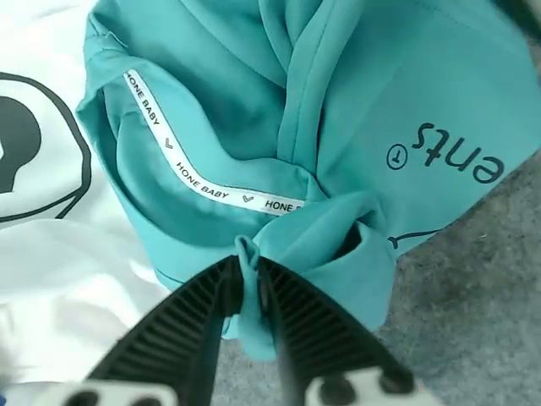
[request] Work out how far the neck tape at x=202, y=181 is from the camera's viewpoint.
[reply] about 165 millimeters
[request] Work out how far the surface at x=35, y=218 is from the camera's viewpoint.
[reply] about 183 millimeters
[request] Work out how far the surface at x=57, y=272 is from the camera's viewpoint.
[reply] about 160 millimeters
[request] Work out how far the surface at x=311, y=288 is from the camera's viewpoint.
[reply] about 112 millimeters
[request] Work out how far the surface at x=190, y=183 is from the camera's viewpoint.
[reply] about 166 millimeters
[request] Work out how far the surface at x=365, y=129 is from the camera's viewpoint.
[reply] about 172 millimeters
